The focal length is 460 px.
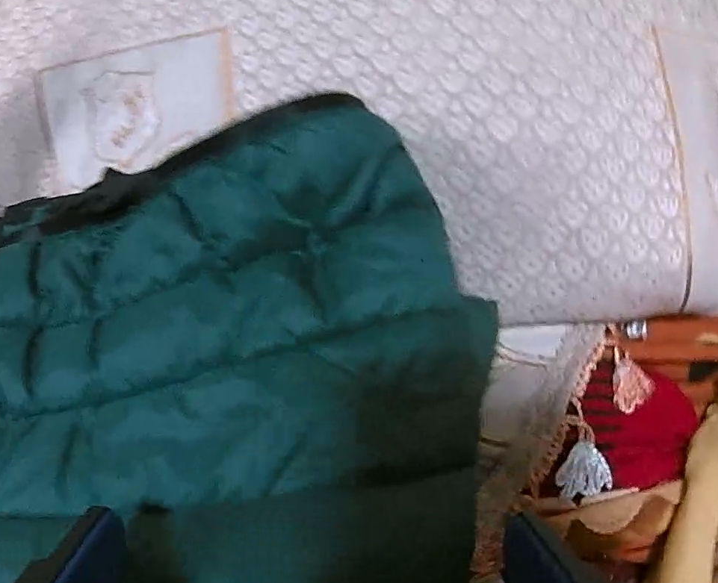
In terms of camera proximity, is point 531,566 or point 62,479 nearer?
point 531,566

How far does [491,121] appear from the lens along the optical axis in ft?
0.629

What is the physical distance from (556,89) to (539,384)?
0.136m

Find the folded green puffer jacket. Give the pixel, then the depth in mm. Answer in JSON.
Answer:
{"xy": [122, 349], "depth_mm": 147}

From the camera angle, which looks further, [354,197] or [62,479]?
[354,197]

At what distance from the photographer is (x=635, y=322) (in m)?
0.201

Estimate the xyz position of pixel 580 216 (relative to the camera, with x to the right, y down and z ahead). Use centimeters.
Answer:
(9.8, -3.6, 18.5)

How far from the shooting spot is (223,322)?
0.504 feet

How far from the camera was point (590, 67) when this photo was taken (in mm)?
179

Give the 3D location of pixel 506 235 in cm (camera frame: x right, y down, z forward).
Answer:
(6.6, -2.7, 19.9)

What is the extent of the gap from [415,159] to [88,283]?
0.152 metres

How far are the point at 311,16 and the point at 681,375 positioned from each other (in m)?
0.261

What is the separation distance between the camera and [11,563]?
0.101 m

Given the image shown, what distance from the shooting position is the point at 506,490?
0.550ft

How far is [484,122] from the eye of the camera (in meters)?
0.193

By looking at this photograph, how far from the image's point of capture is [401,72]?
0.654ft

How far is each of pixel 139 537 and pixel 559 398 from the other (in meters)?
0.176

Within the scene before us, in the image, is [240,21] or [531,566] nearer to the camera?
[531,566]
